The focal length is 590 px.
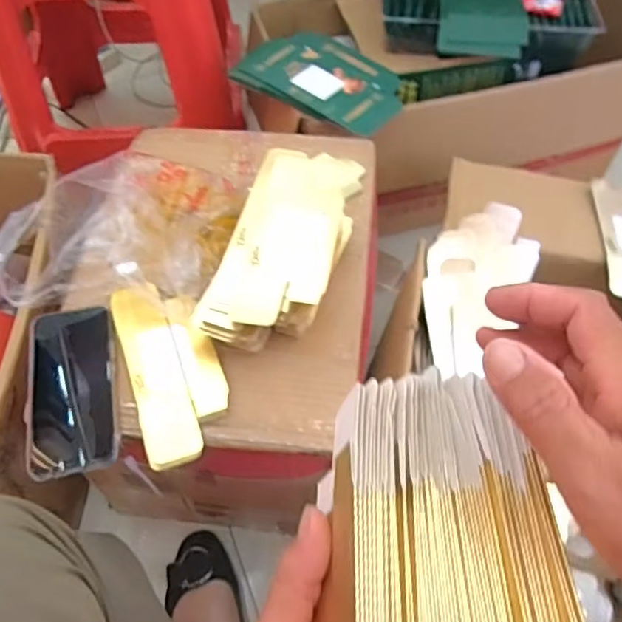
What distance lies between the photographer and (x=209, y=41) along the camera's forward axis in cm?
85.1

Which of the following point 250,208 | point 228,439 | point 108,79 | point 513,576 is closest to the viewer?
point 513,576

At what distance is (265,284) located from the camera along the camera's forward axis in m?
0.531

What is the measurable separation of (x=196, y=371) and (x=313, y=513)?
28.7 cm

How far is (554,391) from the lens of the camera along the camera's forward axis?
9.13 inches

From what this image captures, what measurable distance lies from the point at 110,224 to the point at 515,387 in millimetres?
480

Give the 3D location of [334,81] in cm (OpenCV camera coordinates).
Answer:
(3.1, -30.9, 79.4)

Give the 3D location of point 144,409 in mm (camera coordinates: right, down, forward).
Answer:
(-148, 87, 523)

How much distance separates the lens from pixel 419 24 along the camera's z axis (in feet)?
2.702

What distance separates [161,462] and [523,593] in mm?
342

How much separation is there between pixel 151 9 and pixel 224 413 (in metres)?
0.560

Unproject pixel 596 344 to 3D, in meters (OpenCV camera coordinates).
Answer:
(0.118, 0.014, 0.244)

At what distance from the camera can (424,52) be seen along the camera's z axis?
2.766ft

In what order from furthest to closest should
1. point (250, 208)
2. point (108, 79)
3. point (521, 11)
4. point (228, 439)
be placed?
point (108, 79), point (521, 11), point (250, 208), point (228, 439)

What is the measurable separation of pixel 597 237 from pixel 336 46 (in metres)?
0.443

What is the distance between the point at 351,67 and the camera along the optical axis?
816 mm

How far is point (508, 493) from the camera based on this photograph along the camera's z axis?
26.8cm

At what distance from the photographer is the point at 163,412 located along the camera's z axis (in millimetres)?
523

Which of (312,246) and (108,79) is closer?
(312,246)

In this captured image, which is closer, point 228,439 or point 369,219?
point 228,439

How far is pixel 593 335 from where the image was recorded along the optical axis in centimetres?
24.6

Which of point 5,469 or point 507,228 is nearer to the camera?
point 5,469

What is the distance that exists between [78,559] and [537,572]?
0.283 metres
